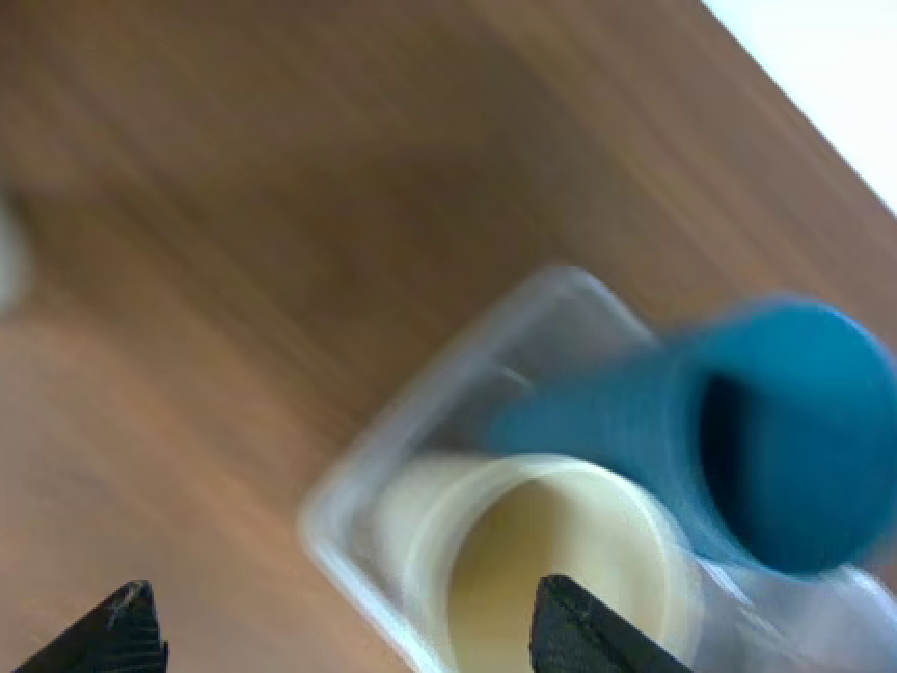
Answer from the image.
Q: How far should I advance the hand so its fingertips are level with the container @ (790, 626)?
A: ~23.0 cm
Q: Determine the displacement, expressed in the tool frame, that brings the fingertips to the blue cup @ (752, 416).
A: right: 14.6 cm, down: 4.9 cm and forward: 14.4 cm
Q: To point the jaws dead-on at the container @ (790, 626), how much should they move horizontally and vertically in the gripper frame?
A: right: 26.6 cm and down: 24.5 cm
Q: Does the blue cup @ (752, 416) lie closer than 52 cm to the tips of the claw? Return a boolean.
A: true
